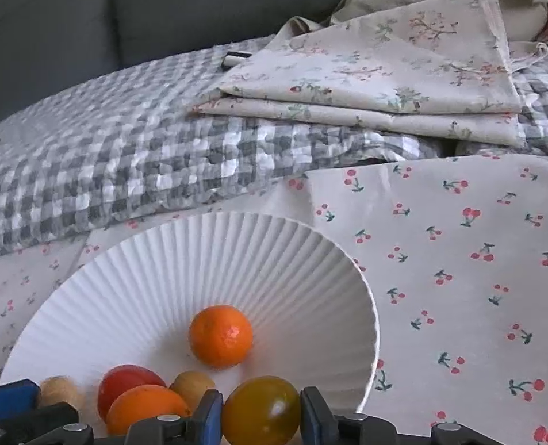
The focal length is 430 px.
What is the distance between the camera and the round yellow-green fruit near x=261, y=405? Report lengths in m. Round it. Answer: 0.12 meters
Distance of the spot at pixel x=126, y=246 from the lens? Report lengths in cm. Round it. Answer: 28 centimeters
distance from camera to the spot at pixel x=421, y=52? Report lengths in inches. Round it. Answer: 16 inches
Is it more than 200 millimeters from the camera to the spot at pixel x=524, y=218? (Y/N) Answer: Y
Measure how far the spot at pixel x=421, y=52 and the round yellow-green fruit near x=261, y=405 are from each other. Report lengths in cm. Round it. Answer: 41 centimeters
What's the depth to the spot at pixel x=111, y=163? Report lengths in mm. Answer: 403 millimeters
